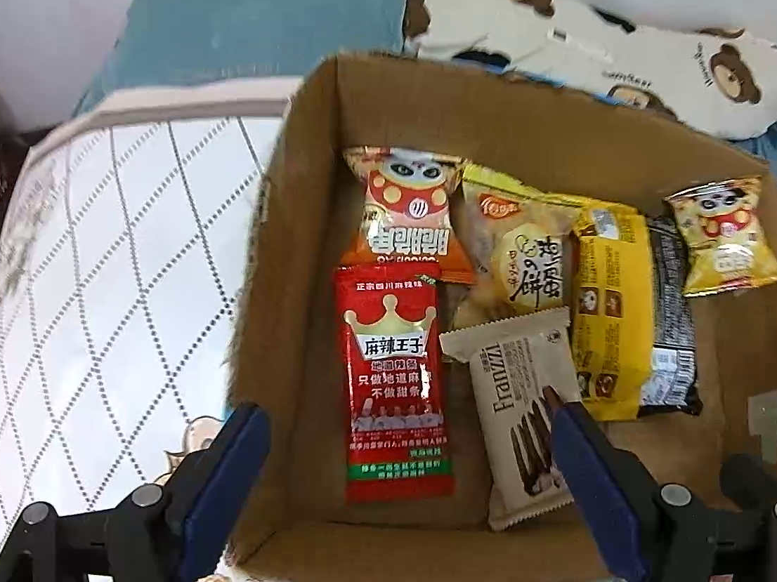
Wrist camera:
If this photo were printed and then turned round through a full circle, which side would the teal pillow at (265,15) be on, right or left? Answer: left
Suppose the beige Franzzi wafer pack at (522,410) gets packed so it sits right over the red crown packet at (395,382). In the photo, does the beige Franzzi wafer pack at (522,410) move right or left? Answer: left
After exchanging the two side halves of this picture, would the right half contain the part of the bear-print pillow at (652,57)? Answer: no
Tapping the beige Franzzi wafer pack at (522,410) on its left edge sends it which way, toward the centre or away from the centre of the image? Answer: away from the centre
